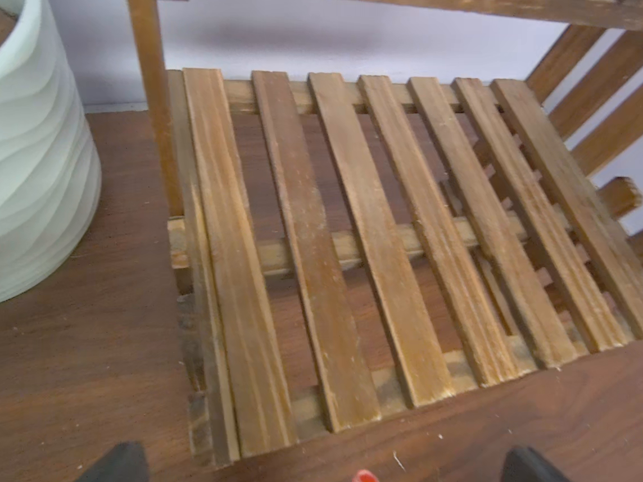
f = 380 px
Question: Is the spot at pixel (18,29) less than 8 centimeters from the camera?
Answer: nope

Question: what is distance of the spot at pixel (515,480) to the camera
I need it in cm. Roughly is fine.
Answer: 9 centimeters

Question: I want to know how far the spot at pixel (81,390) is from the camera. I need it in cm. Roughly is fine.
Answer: 28 centimeters

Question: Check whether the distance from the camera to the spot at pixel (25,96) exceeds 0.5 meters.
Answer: nope

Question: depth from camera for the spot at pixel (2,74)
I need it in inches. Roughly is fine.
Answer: 7 inches

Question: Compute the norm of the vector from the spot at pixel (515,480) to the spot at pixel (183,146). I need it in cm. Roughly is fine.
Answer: 20 centimeters

